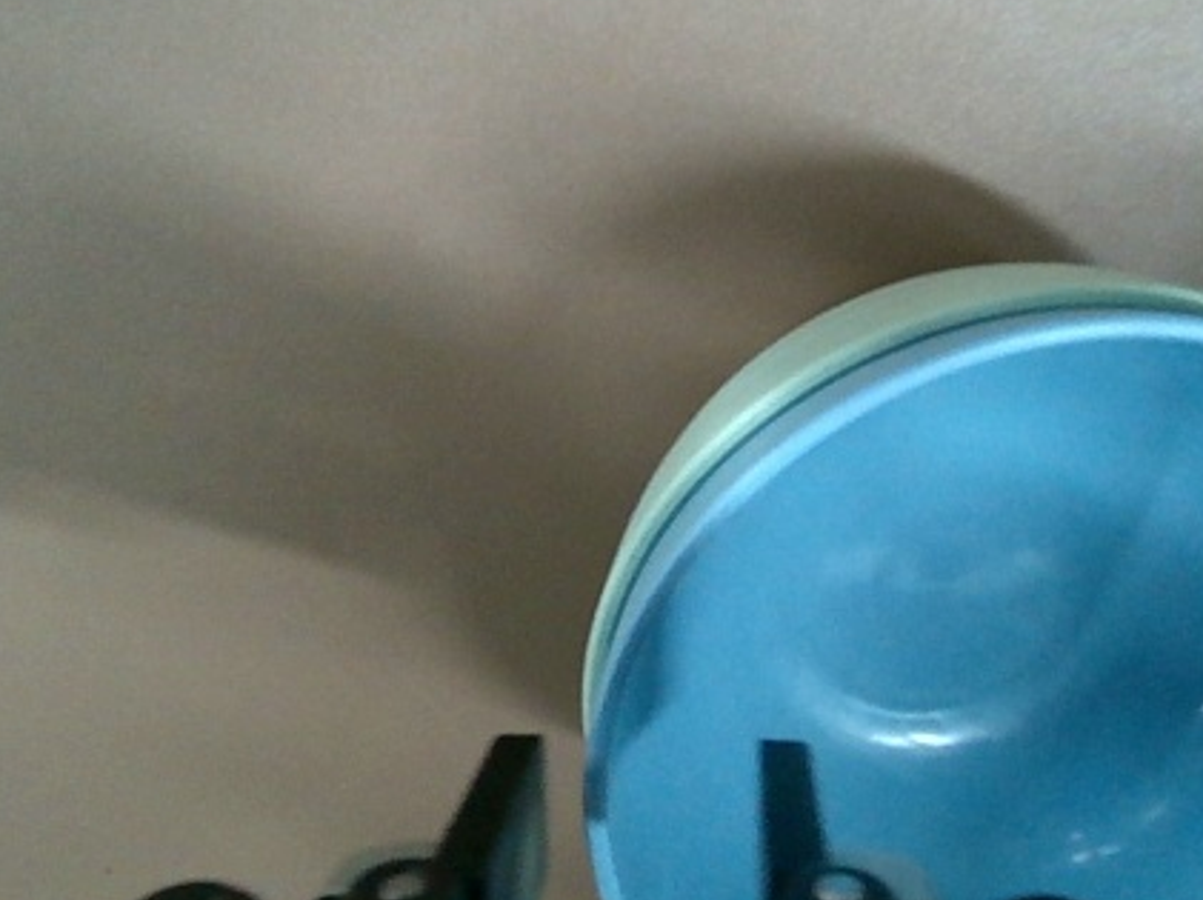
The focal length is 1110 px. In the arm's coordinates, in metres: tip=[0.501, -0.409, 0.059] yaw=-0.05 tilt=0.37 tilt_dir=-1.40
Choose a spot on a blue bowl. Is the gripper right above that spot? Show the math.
Blue bowl: at (1084, 667)
Going straight down, the gripper lands at: (648, 842)
Error right in the picture ≈ 0.081 m
Error up in the picture ≈ -0.003 m
Picture right, in the arm's axes = (cos(yaw), sin(yaw)) = (cos(-0.05), sin(-0.05)) = (0.999, -0.050)
Picture up, in the arm's axes = (-sin(yaw), cos(yaw)) = (0.050, 0.999)
Move = error right × picture right + error up × picture up = 0.081 × (0.999, -0.050) + (-0.003) × (0.050, 0.999) = (0.081, -0.007) m
Target = tip + move = (0.501, -0.409) + (0.081, -0.007) = (0.582, -0.416) m
Length of the move = √(0.081² + (-0.007)²) = 0.081 m
Lined up (within 0.02 m)? 0.081 ≥ 0.02, so no
